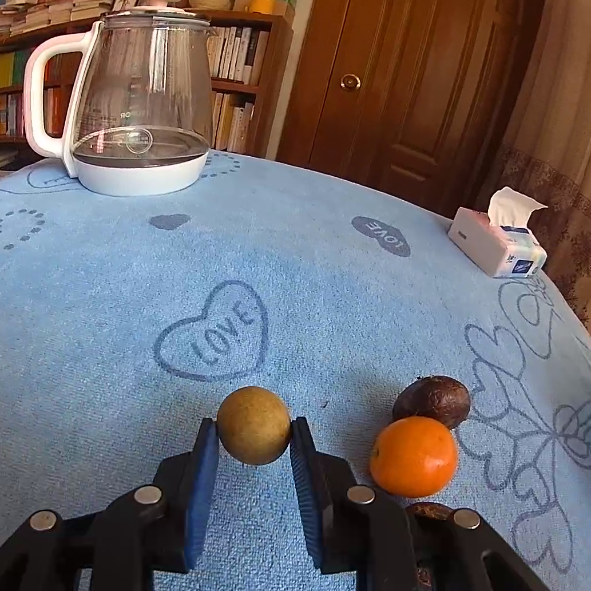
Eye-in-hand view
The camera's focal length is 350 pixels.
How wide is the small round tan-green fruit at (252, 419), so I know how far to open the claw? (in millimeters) about 25 millimeters
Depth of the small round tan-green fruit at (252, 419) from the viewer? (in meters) about 0.112 meters
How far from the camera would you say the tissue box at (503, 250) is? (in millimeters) about 317 millimeters
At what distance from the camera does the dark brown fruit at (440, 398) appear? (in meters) about 0.145 meters
